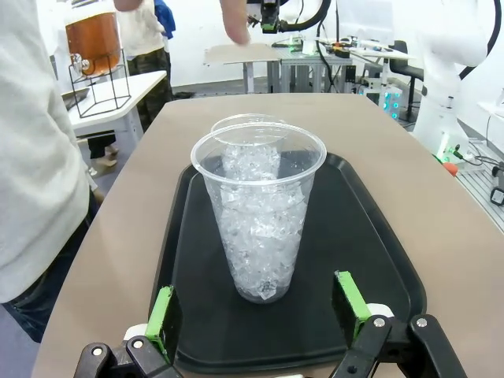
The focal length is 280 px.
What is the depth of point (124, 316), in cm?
24.8
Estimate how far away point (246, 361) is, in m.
0.21
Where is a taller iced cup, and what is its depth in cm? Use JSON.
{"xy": [260, 220], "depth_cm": 18.8}
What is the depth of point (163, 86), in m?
2.16
